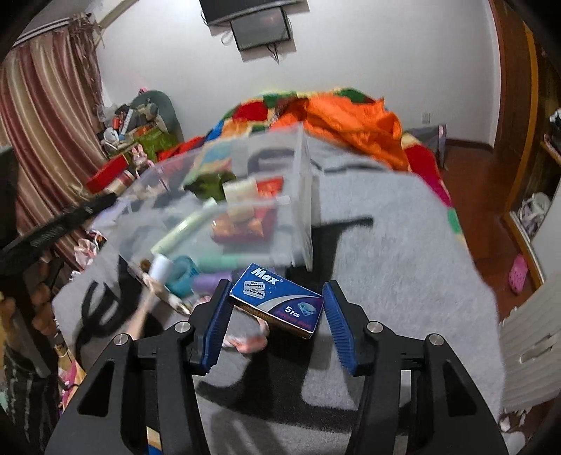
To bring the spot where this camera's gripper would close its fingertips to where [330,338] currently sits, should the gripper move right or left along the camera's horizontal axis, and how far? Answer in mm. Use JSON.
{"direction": "right", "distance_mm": 38}

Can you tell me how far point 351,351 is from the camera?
0.219ft

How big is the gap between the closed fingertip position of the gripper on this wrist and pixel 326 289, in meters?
0.032

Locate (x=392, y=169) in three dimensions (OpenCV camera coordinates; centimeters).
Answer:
(26.4, -14.3, 42.4)

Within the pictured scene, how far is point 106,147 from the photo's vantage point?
1.473 m

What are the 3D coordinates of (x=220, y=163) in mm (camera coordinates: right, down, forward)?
(-80, -101, 296)

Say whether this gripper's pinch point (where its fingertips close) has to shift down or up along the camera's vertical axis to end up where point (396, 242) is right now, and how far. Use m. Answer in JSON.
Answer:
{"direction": "up", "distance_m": 0.028}

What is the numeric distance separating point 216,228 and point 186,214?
0.089 feet

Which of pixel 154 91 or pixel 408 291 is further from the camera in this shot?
pixel 154 91

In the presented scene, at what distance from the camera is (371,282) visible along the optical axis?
159 millimetres

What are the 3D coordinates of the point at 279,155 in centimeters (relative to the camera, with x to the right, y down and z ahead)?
(0.5, -10.4, 27.9)

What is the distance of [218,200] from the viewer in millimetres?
291

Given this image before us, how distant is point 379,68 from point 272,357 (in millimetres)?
1871

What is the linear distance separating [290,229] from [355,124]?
405mm

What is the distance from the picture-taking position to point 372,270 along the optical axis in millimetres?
166

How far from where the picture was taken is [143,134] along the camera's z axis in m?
1.424

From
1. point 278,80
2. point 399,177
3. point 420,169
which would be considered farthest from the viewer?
point 278,80

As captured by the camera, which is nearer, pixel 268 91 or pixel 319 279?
pixel 319 279

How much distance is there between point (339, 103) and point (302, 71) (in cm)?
122.8

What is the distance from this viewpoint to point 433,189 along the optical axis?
1.527 feet

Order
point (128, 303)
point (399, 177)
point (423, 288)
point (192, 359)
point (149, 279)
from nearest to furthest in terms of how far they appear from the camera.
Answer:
point (192, 359), point (423, 288), point (149, 279), point (128, 303), point (399, 177)

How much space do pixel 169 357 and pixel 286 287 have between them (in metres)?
0.075

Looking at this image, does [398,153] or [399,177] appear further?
[398,153]

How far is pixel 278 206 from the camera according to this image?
0.470 ft

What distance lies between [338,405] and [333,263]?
116 millimetres

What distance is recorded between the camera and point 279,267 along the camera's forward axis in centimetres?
19.5

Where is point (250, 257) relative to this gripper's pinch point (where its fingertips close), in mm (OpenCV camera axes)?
(-23, -15, 53)
